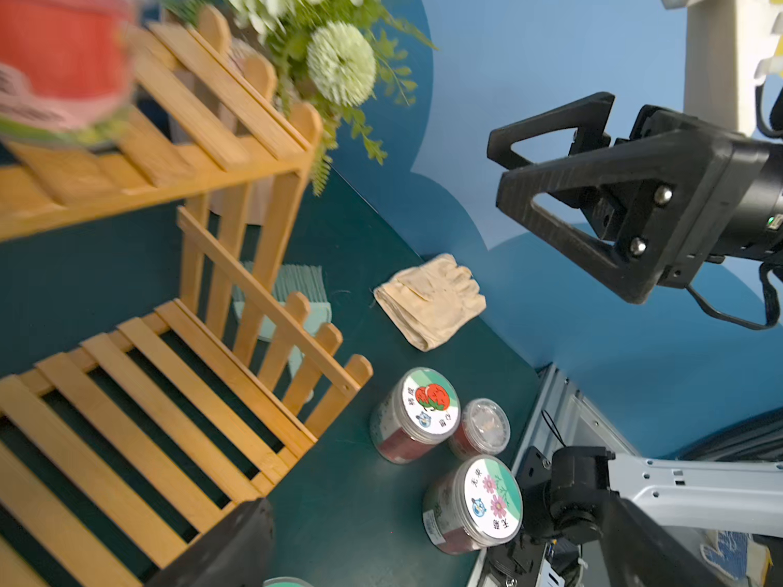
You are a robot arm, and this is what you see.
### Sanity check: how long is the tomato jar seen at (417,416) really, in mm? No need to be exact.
around 111 millimeters

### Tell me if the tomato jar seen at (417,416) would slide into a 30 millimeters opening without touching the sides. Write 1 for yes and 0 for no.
0

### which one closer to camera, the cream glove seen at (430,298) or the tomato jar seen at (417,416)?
the tomato jar

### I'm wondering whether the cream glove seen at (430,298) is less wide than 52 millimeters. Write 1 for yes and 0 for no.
0

